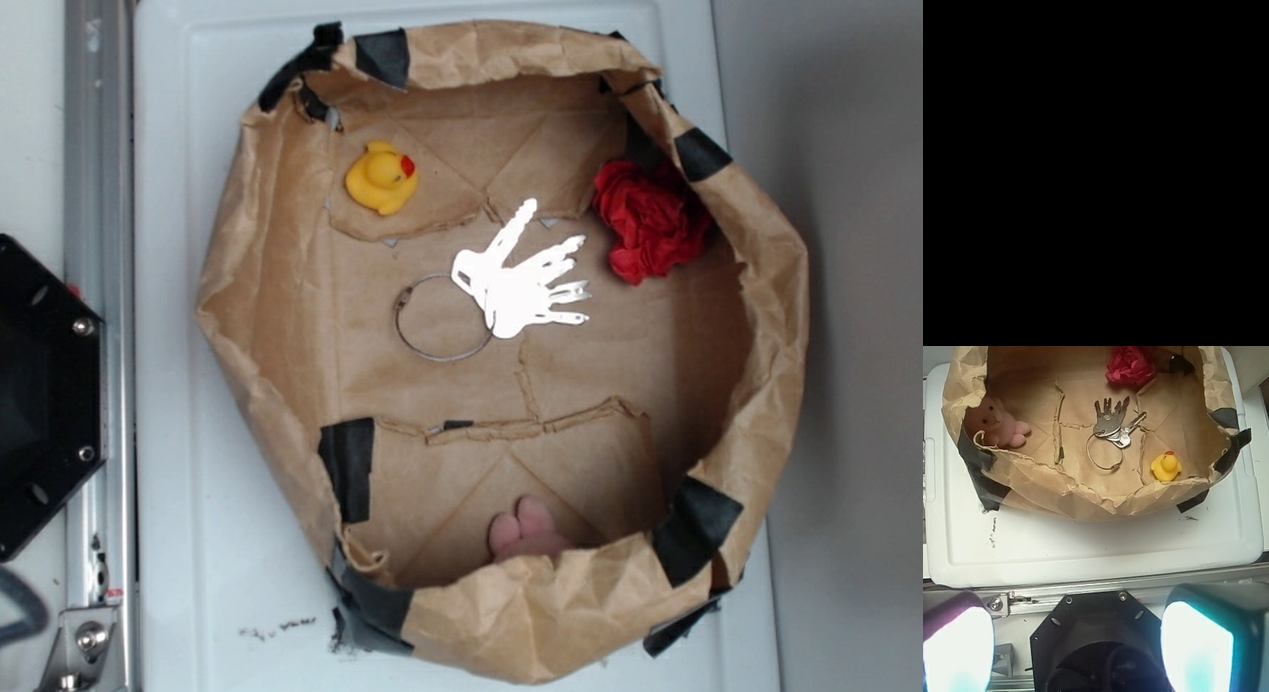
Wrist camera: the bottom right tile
- As seen in the photo, which lies farther from the camera: the spot at column 1049, row 479 or the small yellow rubber duck seen at column 1164, row 466?
- the small yellow rubber duck seen at column 1164, row 466
- How far into the scene is the red fabric flower seen at column 1130, row 366, counting from the camera? Round it.
- approximately 28 centimeters
- What is the true 3D distance from the small yellow rubber duck seen at column 1164, row 466 to the pink plush toy seen at column 997, row 423? Round it.
- approximately 19 centimeters
- If I drew a straight line from the white tray seen at column 1086, row 552 to the spot at column 1208, row 414, how long would it be? Round it.
- approximately 18 centimeters
- i need the depth for the brown paper bin seen at column 1086, row 497
Round it.
- approximately 16 centimeters
